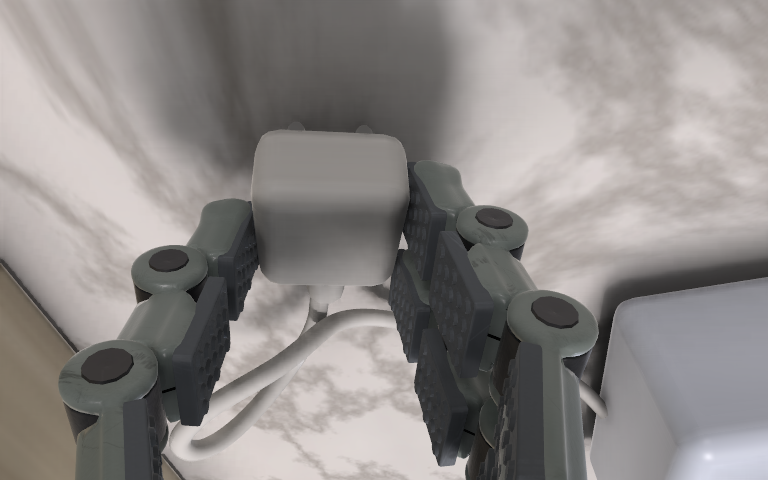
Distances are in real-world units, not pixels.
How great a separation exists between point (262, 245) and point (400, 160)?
3.9 centimetres

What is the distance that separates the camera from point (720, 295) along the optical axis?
20.3 cm

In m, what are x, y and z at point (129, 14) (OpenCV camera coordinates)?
(-0.062, -0.055, 0.140)

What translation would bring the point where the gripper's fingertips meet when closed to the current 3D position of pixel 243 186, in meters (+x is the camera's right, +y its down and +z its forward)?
(-0.029, -0.019, 0.030)

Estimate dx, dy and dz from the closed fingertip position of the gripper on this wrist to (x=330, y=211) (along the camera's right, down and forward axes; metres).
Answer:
(0.002, -0.009, -0.019)

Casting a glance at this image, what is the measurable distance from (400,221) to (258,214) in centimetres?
3.2

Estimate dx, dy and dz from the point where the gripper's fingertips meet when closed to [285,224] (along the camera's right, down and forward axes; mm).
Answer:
(-8, -6, -17)

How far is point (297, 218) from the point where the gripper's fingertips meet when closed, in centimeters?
2.0

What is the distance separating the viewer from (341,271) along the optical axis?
0.146 metres

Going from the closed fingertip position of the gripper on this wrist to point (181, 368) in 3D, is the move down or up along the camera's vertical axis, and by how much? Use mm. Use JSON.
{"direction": "down", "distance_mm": 19}

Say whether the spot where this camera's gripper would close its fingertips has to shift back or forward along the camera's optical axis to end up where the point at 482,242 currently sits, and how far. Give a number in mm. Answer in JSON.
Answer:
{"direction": "back", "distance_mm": 31}

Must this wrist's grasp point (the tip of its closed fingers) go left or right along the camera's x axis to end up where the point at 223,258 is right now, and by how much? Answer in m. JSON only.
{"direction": "left", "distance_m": 0.021}

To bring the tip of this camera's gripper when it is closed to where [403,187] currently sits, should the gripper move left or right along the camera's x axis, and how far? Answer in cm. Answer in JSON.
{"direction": "right", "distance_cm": 1.8}

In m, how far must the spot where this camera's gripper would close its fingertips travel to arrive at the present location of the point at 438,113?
0.052

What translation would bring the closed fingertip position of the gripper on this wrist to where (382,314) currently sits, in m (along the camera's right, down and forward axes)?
(0.013, 0.023, 0.052)

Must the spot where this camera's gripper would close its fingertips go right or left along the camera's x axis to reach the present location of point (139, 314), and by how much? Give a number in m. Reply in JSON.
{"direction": "left", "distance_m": 0.033}

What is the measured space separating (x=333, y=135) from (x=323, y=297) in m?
0.052

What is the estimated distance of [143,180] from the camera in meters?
0.171

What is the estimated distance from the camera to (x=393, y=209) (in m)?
0.127

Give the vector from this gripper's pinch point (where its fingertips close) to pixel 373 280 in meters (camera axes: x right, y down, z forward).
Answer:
(0.011, 0.008, 0.005)
